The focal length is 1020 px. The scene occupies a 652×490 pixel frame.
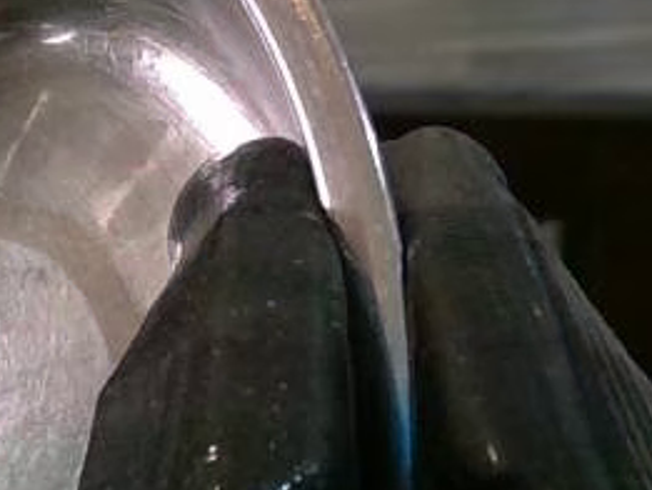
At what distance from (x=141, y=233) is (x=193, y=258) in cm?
6.0

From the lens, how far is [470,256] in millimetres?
73

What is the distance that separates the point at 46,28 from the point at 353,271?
9.3 cm

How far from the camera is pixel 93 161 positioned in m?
0.142

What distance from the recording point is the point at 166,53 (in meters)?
0.134

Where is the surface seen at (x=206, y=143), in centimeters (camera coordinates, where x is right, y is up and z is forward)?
(-1.5, 1.3, 12.7)

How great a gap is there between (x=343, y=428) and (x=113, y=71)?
9.2cm

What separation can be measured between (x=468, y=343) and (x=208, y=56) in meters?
0.071

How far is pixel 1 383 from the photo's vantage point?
0.467 feet

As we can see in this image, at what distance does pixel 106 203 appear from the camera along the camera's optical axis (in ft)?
0.457

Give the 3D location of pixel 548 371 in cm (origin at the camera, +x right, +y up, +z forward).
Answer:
(1.4, -0.8, 6.5)

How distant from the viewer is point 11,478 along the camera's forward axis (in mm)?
135

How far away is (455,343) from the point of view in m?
0.067

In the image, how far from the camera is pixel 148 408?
6.5 cm

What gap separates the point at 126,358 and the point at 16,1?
0.096m

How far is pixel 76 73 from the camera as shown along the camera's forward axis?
0.146 m

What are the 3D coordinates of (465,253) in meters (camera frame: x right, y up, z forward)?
(0.010, -0.001, 0.073)

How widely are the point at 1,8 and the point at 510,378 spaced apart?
0.377ft
